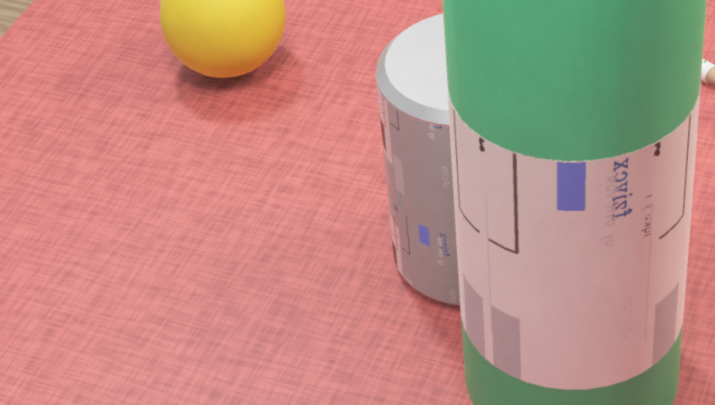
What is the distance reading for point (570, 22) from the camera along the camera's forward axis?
0.496 m

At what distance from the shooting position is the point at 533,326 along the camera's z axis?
593mm

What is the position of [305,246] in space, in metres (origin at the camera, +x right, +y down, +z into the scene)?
(-0.024, 0.020, 0.739)

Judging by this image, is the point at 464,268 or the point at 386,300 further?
the point at 386,300

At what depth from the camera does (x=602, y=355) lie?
1.967 ft

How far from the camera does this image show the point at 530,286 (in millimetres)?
580

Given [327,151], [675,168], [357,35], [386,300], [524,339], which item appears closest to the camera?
[675,168]

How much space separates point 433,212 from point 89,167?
209mm

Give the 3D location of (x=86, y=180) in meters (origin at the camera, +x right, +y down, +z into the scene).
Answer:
(-0.132, -0.010, 0.786)

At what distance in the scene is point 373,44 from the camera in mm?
848

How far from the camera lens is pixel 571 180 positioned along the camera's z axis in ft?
1.771

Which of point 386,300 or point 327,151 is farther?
point 327,151

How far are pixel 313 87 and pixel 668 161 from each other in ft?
1.011

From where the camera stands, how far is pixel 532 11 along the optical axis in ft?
1.631

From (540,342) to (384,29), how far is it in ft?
0.986

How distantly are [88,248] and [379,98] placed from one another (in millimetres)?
177

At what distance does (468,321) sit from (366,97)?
21.5cm

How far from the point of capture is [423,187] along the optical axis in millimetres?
659

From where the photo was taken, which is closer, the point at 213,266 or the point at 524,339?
the point at 524,339

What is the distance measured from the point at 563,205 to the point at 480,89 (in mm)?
50

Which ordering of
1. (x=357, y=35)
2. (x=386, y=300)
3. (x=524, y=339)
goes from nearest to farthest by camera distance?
(x=524, y=339) < (x=386, y=300) < (x=357, y=35)

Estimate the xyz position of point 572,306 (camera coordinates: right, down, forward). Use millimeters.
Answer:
(77, 37, 581)

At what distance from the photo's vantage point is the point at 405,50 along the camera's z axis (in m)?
0.660
